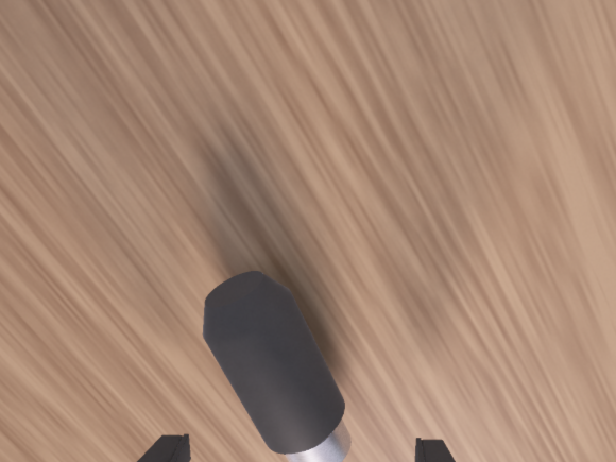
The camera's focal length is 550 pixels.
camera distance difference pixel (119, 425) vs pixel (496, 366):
2.4 cm.
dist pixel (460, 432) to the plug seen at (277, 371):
6.3 cm.
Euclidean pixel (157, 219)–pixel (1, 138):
3.9 cm.
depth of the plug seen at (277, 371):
12.6 cm.
